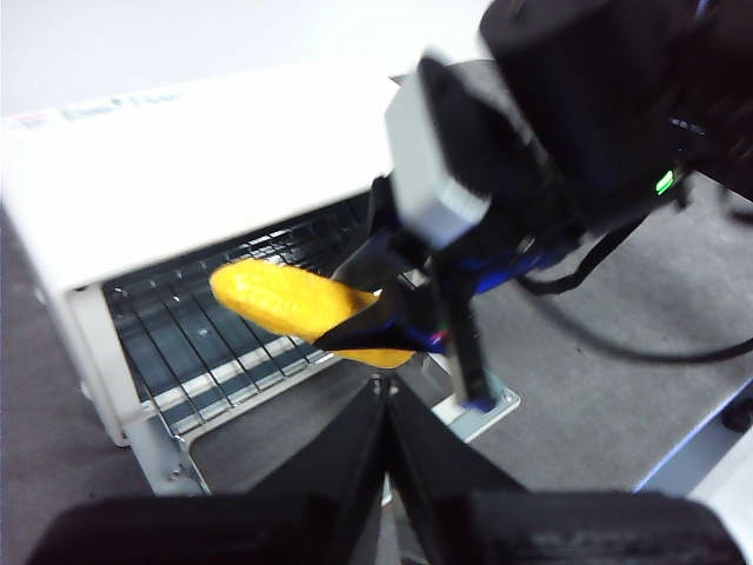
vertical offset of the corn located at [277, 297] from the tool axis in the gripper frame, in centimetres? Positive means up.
-3.0
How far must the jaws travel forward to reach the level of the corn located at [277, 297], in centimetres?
14.5
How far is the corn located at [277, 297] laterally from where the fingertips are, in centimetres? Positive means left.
+5.6
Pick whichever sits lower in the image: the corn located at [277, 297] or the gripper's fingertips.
the gripper's fingertips
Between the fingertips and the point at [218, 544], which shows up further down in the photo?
the point at [218, 544]
